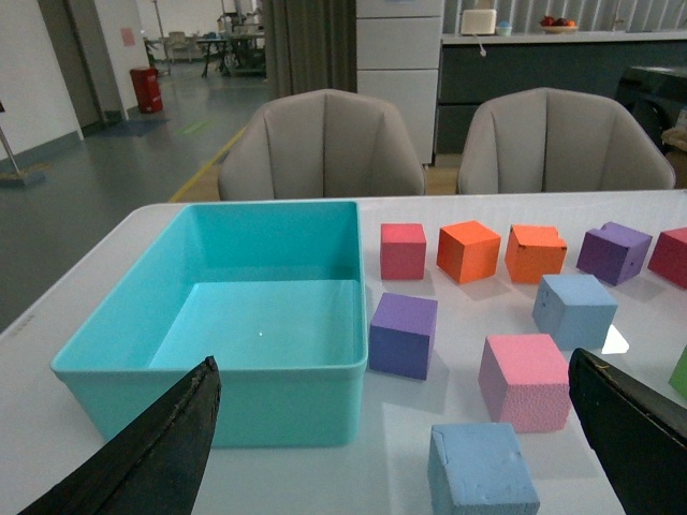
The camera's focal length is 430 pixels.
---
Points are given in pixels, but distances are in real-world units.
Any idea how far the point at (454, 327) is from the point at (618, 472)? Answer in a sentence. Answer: The vector from the point at (454, 327) to the point at (618, 472) has a length of 43.1 centimetres.
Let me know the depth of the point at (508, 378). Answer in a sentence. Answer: The estimated depth of the point at (508, 378) from the camera is 34.7 centimetres.
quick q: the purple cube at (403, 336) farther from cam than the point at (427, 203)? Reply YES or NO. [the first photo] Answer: NO
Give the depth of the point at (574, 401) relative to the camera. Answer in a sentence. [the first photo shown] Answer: Judging by eye, the point at (574, 401) is 9.8 centimetres from the camera.
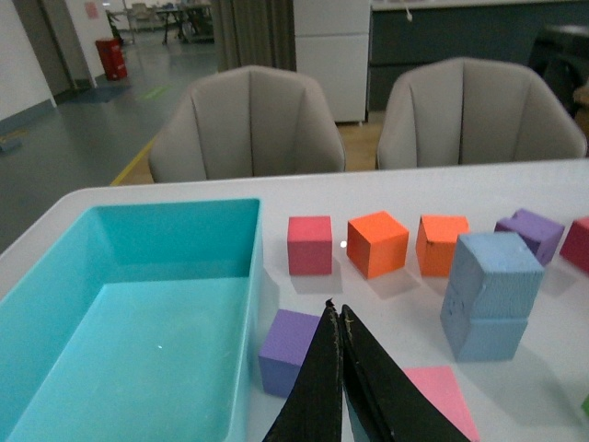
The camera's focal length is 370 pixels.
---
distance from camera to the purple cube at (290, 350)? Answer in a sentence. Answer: Judging by eye, the purple cube at (290, 350) is 32.9 centimetres from the camera.
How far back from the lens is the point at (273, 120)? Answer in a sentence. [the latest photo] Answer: The point at (273, 120) is at a depth of 93.8 centimetres.
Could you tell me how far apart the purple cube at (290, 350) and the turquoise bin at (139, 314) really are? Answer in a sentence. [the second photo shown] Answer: The vector from the purple cube at (290, 350) to the turquoise bin at (139, 314) has a length of 23.6 centimetres.
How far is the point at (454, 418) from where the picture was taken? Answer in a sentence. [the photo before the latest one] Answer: Measured from the camera, the point at (454, 418) is 39.1 centimetres away.
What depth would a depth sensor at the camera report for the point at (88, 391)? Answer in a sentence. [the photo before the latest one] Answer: The camera sees the point at (88, 391) at a depth of 32.1 centimetres.
